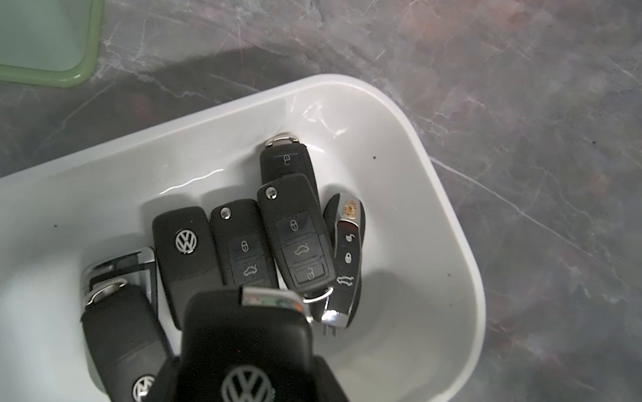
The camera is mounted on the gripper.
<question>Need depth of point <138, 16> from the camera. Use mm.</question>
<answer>Along the camera's viewing axis, point <138, 16> is 209 mm out.</answer>
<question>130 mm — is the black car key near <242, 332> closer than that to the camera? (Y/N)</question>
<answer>Y</answer>
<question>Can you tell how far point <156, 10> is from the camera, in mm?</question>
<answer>The scene depth at point <156, 10> is 215 mm.</answer>
